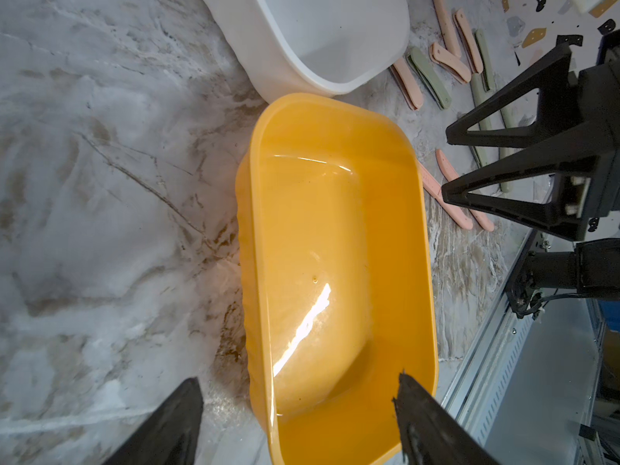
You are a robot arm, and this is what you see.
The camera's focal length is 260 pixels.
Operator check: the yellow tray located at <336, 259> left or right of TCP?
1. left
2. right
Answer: 2
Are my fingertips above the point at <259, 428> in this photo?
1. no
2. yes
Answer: 2
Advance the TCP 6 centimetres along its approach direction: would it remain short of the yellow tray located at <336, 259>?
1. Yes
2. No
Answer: 1
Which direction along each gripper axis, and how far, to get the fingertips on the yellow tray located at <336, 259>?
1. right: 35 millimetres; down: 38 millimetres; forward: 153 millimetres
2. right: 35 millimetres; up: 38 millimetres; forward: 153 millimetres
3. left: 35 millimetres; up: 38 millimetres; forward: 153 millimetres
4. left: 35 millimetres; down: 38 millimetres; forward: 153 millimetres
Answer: 1
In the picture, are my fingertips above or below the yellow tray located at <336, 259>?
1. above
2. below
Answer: 2
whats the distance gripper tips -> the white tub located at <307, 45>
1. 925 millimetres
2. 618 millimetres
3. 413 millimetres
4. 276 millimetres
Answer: 4
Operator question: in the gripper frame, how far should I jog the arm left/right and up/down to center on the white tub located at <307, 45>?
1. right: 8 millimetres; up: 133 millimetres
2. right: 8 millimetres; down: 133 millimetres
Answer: 1
